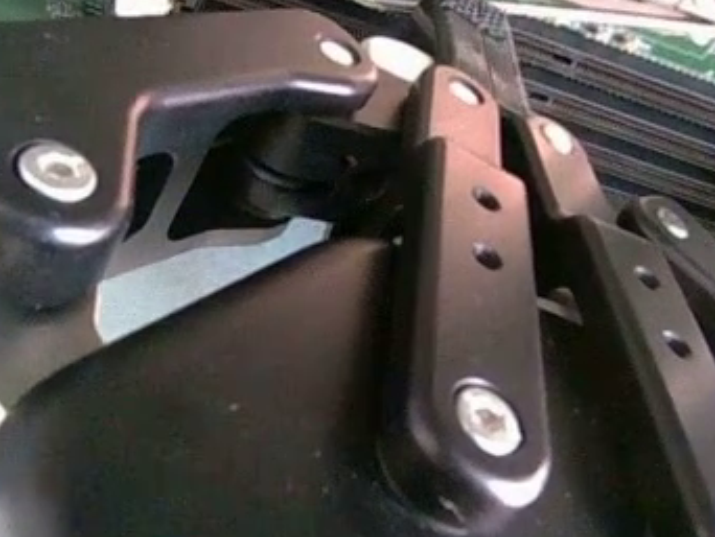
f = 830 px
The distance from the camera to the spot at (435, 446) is 7.1 cm.
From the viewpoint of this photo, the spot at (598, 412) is 9.3 cm away.
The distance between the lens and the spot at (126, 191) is 8.3 cm.
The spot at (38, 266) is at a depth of 7.8 cm.
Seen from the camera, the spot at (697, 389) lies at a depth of 9.1 cm.
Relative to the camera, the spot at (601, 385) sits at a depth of 9.6 cm.
